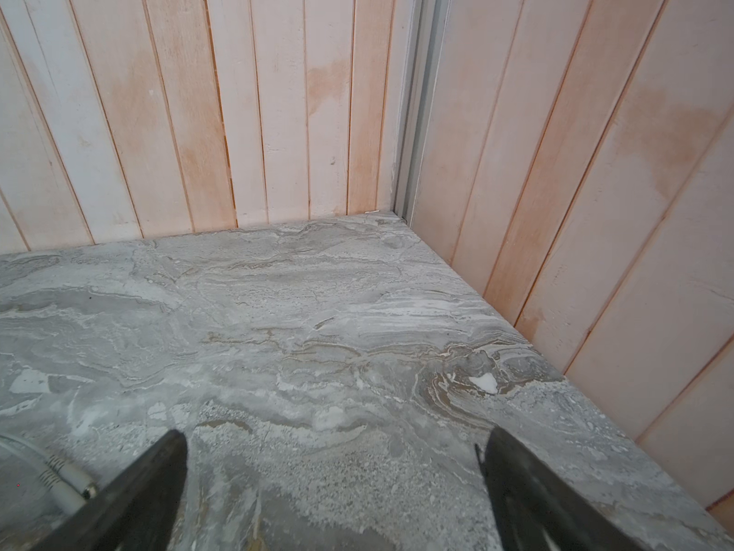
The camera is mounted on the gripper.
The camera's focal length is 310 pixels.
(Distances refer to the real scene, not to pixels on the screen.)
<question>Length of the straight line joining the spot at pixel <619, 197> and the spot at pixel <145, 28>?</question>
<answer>Estimated: 20.2 inches.</answer>
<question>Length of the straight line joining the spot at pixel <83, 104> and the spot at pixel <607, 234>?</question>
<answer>Estimated: 22.7 inches.</answer>
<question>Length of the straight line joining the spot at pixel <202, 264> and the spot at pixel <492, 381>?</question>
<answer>Estimated: 12.9 inches.</answer>
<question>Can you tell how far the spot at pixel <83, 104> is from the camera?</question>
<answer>The spot at pixel <83, 104> sits about 13.2 inches away.</answer>
